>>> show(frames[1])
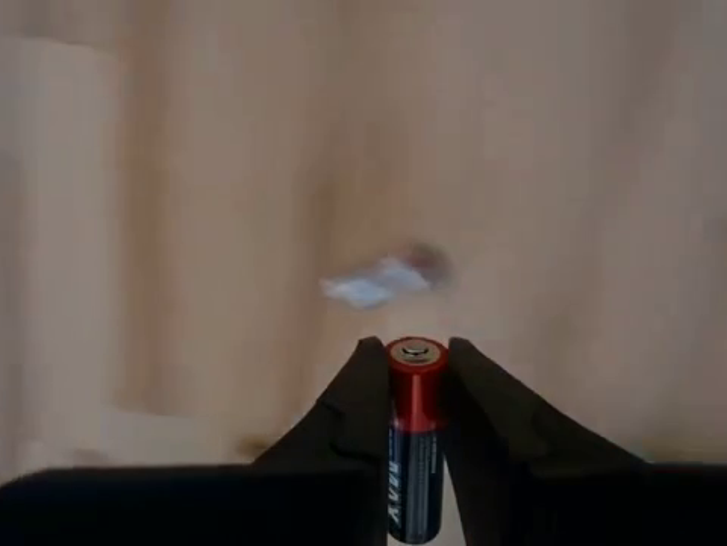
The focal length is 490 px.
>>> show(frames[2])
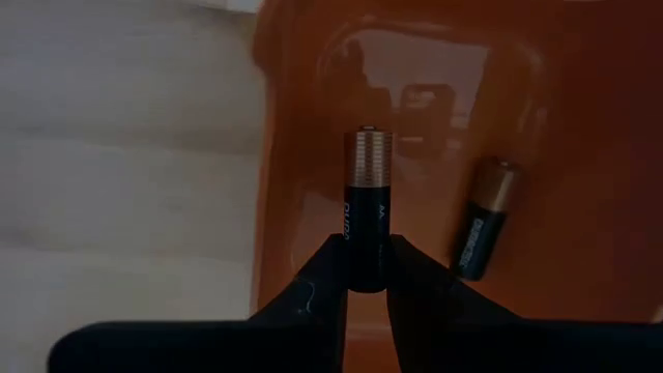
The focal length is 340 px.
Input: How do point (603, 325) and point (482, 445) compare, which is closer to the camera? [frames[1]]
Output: point (482, 445)
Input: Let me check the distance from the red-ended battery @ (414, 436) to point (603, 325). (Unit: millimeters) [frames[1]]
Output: around 174 mm
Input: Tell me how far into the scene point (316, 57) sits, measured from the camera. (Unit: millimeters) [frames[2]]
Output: around 106 mm
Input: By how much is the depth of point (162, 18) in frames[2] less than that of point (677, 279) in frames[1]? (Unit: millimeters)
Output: 125 mm
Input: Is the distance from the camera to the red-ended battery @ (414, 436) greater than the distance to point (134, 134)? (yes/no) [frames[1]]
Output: no
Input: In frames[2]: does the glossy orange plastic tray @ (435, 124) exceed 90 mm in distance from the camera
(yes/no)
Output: yes
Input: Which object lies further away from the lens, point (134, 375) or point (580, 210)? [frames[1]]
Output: point (134, 375)
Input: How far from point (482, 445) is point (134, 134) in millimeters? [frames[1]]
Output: around 210 mm
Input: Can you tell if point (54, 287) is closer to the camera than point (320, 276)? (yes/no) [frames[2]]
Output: no
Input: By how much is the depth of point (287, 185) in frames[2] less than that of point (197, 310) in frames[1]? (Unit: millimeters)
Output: 115 mm
